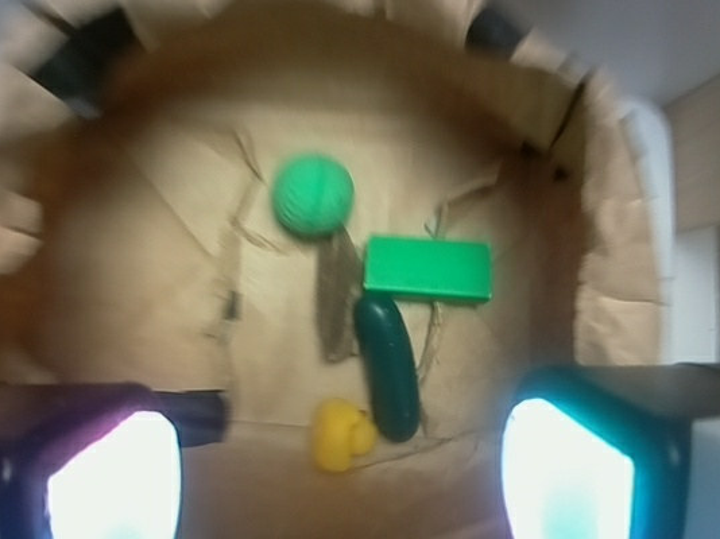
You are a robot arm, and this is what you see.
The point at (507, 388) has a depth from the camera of 22.6 centimetres.
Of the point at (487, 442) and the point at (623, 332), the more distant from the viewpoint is the point at (487, 442).
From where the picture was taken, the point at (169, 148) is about 22.3 centimetres away.
